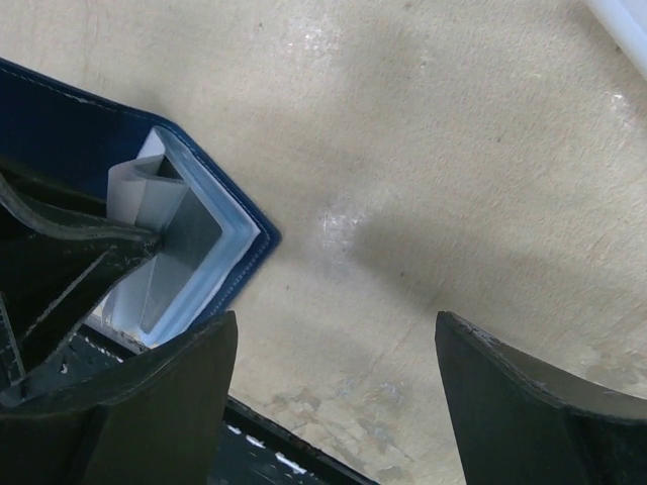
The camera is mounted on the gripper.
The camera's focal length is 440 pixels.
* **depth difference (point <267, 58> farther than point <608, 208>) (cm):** 4.2
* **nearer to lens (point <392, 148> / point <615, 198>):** point <615, 198>
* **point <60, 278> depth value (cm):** 16.3
